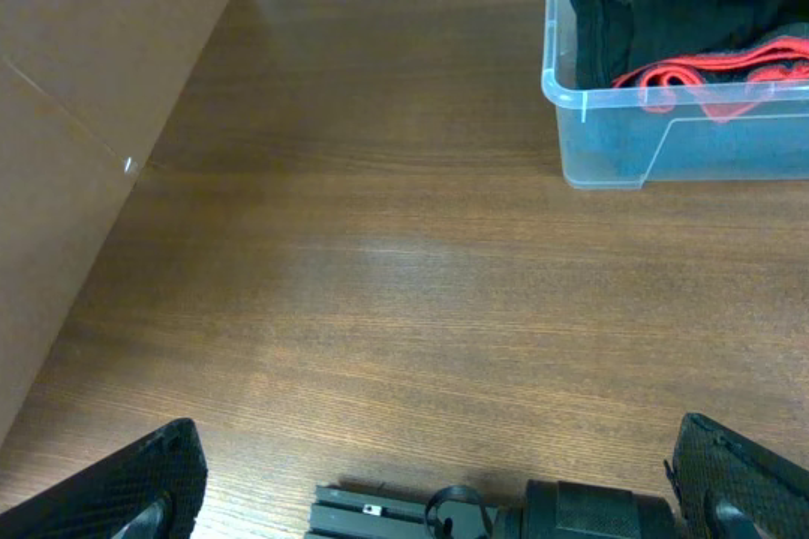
<question>With respect to the gripper, is the container seen at (772, 142) located on the left or on the right? Tell me briefly.</question>
<answer>The container seen at (772, 142)? right.</answer>
<question>What advance is still needed to bring the fingertips level with the container seen at (772, 142)? Tell me briefly.</question>
<answer>About 32.2 cm, forward only.</answer>
